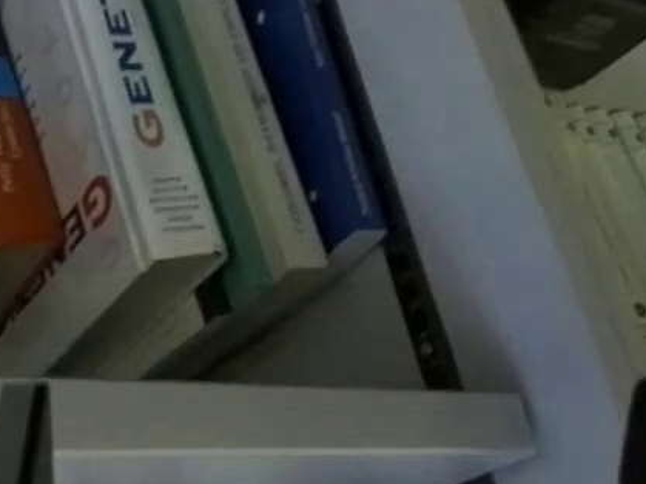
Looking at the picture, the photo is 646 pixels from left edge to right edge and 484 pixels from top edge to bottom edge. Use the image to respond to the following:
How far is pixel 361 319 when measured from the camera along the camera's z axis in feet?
1.662

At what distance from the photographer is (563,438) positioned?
421 mm

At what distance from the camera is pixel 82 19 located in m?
0.492

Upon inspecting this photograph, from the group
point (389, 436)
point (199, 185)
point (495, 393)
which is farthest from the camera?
point (199, 185)

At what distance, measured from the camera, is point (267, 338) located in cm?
55.1

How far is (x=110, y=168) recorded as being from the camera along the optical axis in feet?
1.547

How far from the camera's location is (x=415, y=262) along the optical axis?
490 millimetres

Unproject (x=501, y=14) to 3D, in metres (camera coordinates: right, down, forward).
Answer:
(0.079, -0.104, 0.511)

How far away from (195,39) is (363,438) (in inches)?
9.49

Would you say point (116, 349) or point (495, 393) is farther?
point (116, 349)

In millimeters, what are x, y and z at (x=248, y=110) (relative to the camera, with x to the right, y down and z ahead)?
(-37, -63, 513)

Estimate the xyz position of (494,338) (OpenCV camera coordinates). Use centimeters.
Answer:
(6.8, 4.0, 45.1)

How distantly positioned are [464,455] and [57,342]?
8.60 inches

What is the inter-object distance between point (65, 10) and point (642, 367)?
0.301 metres

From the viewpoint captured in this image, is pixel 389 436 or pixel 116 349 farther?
pixel 116 349

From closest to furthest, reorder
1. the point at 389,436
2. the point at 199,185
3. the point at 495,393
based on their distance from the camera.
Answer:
1. the point at 389,436
2. the point at 495,393
3. the point at 199,185

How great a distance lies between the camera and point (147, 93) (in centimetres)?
48.6

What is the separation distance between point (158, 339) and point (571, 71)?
0.397 m

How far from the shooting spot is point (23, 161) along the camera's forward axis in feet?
1.671

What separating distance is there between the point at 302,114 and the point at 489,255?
0.410ft

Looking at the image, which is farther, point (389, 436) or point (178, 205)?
point (178, 205)

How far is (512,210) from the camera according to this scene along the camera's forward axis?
0.453 m

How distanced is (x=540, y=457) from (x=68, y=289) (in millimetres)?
228
